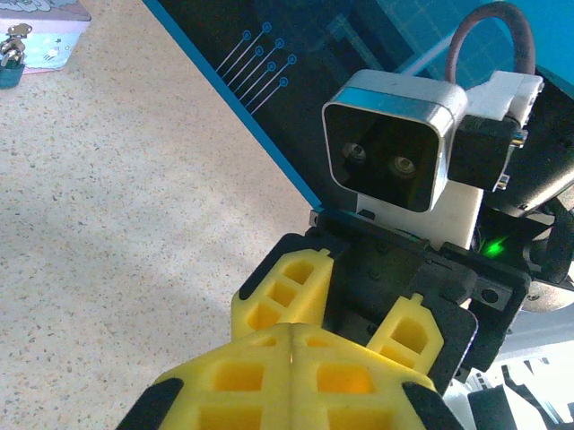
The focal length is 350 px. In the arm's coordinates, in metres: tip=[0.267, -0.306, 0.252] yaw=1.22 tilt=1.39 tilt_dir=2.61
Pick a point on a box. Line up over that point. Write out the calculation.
Box: pixel (58, 21)
Going straight down, the gripper lands: below the image
Gap right in the image: about -0.170 m
Gap up in the image: about 0.327 m
Image right, in the arm's axes = (cos(yaw), sin(yaw)) = (cos(1.22), sin(1.22)) = (0.344, 0.939)
Image up, in the arm's axes = (-sin(yaw), cos(yaw)) = (-0.939, 0.344)
Move = gap right * image right + gap up * image up = -0.170 * (0.344, 0.939) + 0.327 * (-0.939, 0.344) = (-0.366, -0.047) m
New position = tip + move = (0.267, -0.306) + (-0.366, -0.047) = (-0.099, -0.353) m
Distance to move = sqrt((-0.366)^2 + (-0.047)^2) = 0.369 m
Lined up already (within 0.02 m)? 0.369 >= 0.02, so no
